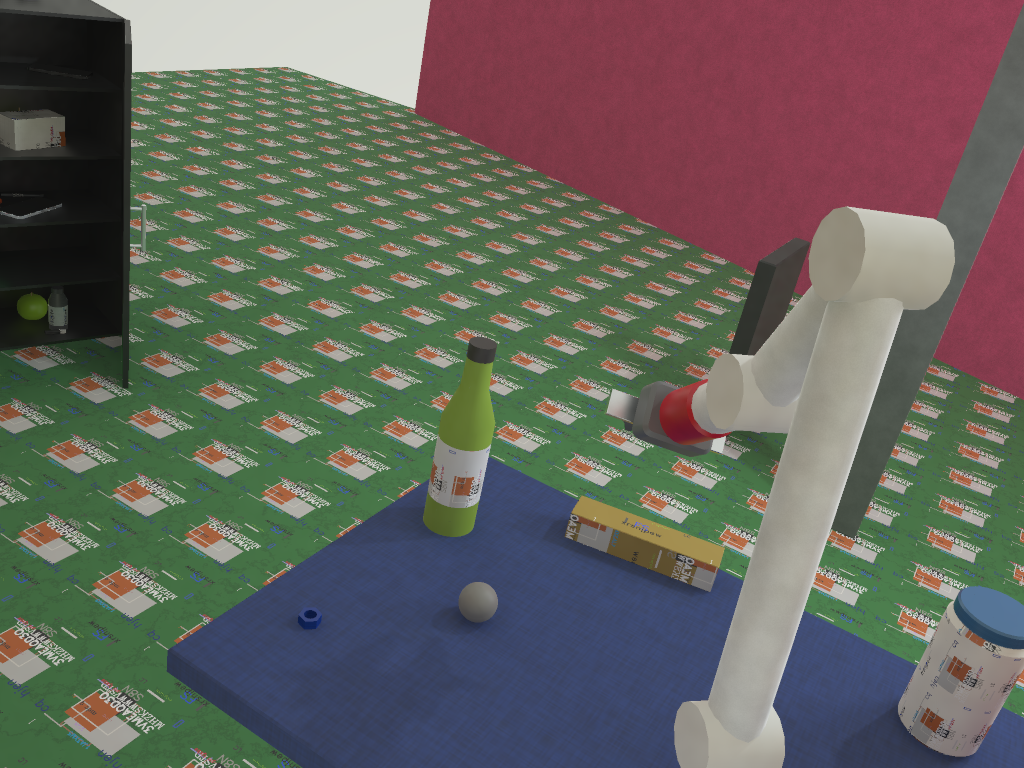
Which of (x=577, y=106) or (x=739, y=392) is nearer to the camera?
(x=739, y=392)

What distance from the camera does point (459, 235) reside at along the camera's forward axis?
4.041 metres

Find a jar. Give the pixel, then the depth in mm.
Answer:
[965,672], 868 mm

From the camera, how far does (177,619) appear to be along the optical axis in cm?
174.1

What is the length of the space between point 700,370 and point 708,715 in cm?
259.8

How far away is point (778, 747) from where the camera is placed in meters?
0.706

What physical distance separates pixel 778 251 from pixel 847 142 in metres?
1.603

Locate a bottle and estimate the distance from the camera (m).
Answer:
(462, 446), 1.018 m

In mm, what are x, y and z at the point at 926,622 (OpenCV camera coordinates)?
(957, 551, 2180)

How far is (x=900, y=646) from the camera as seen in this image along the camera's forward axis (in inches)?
81.95

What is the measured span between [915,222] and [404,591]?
620mm

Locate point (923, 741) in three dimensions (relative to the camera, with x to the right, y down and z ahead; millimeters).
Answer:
(397, 345, 911)

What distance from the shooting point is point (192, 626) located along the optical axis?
1733 mm

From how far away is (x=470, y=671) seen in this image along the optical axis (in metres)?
0.890

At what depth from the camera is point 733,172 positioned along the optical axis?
4.365 m

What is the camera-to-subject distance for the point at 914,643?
2101 millimetres

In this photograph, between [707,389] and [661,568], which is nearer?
[707,389]

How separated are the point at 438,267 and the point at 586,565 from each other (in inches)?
105.54

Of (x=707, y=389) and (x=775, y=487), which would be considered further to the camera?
(x=707, y=389)
